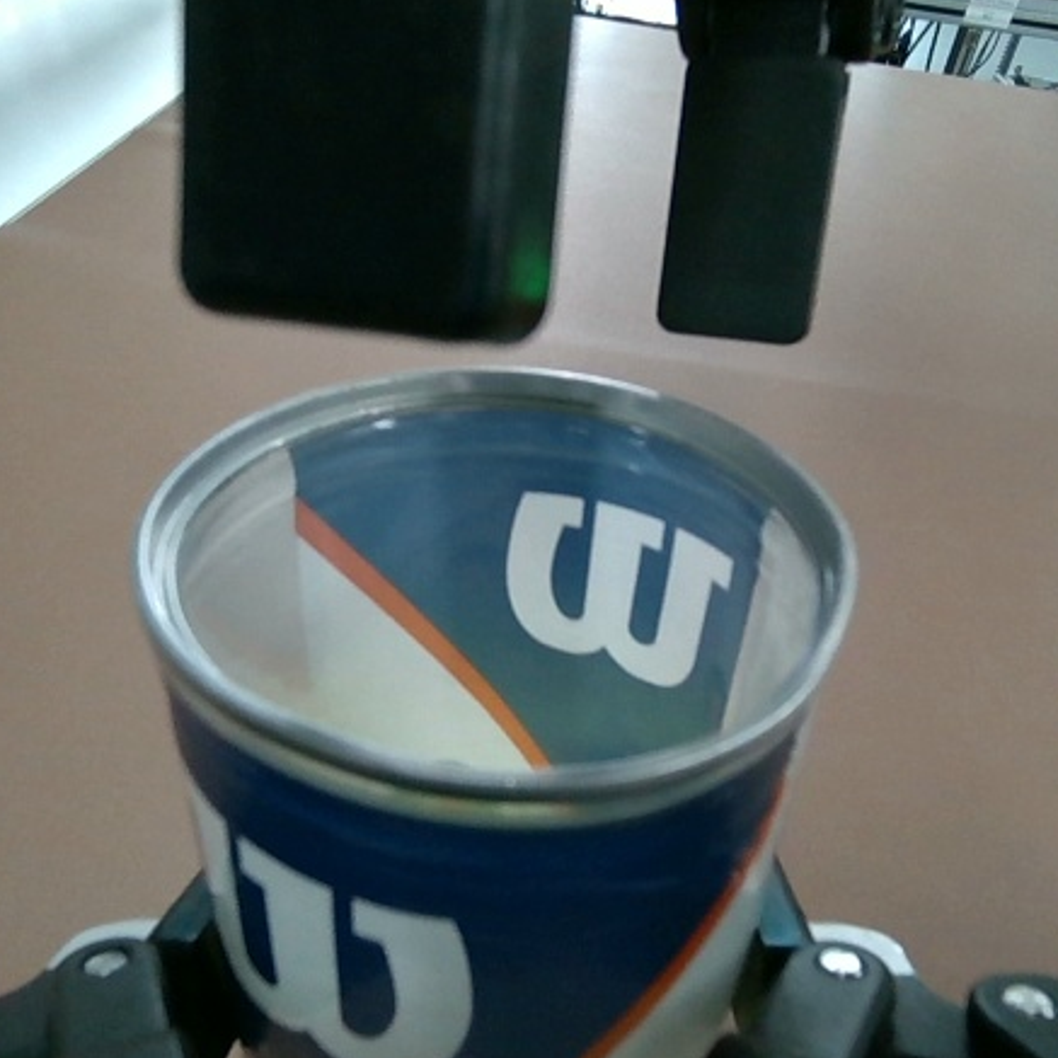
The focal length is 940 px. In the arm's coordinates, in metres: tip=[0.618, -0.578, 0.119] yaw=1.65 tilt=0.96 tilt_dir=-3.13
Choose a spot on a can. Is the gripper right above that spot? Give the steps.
Can: pixel (504, 746)
Where the gripper would land: (498, 893)
Offset right in the image ≈ -0.001 m
Offset up in the image ≈ 0.016 m
Image right, in the arm's axes = (cos(yaw), sin(yaw)) = (cos(1.65), sin(1.65)) = (-0.079, 0.997)
Image up, in the arm's axes = (-sin(yaw), cos(yaw)) = (-0.997, -0.079)
Move = offset right × image right + offset up × image up = -0.001 × (-0.079, 0.997) + 0.016 × (-0.997, -0.079) = (-0.016, -0.002) m
Target = tip + move = (0.618, -0.578) + (-0.016, -0.002) = (0.602, -0.580) m
Distance to move = √((-0.016)² + (-0.002)²) = 0.016 m
Lined up (within 0.02 m)? 0.016 < 0.02, so yes
